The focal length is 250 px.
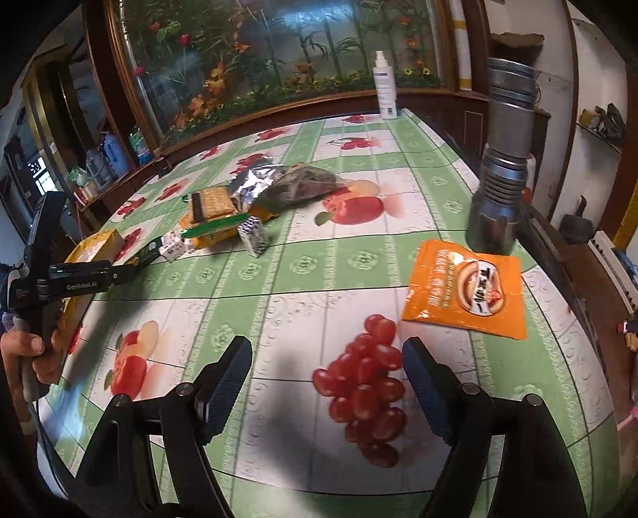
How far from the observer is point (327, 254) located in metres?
0.21

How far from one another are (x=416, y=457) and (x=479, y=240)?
0.16 meters

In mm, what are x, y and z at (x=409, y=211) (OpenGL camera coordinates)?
(83, 62, -227)

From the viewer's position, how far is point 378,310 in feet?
0.53

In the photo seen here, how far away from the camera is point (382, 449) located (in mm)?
103

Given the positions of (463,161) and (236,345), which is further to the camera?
(463,161)

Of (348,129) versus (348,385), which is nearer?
(348,385)

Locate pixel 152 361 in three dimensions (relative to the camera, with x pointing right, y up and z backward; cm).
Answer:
(-15.2, -7.6, -16.6)

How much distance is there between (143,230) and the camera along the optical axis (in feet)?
1.14

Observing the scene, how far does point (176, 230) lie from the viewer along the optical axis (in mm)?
303

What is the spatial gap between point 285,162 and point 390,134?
0.20 metres

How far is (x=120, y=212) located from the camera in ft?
1.57

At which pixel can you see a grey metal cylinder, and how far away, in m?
(502,159), 0.117 m

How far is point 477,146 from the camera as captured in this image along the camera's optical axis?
103.0 centimetres

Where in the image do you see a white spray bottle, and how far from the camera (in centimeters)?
(384, 88), 41.5 centimeters

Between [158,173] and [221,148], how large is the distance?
8.89 inches

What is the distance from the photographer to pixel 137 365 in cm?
16.4

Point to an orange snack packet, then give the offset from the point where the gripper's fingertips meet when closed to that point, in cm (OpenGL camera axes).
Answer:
(466, 295), offset (9.1, 2.3, -1.2)

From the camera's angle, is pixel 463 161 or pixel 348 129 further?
pixel 348 129

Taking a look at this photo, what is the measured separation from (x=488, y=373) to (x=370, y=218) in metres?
0.17
